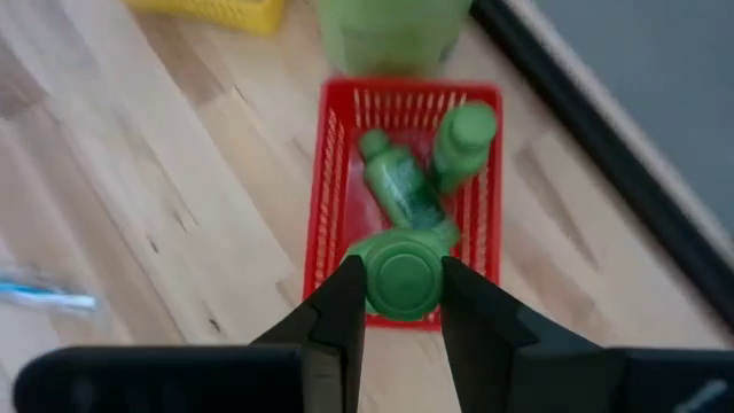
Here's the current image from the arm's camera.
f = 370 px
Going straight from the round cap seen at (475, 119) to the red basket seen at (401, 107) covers 8.6 centimeters.
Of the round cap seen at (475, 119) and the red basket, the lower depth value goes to the round cap.
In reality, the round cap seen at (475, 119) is 2.3 centimeters wide.
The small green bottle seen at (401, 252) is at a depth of 9.7 centimeters.
